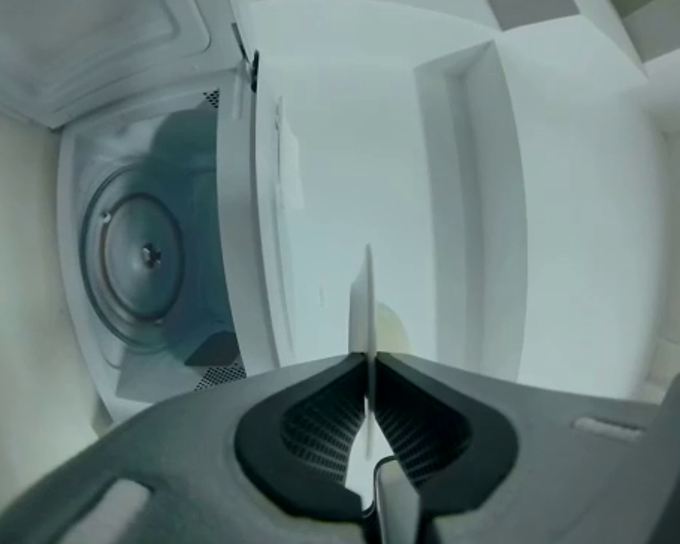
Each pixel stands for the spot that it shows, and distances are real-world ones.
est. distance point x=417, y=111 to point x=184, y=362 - 69.1 cm
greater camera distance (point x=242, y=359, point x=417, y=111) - point x=417, y=111
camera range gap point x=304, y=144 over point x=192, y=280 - 7.7 cm
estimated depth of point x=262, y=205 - 16.6 cm
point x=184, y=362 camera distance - 27.0 cm
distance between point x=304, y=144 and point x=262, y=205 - 38.5 cm
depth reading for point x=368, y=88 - 44.8 cm
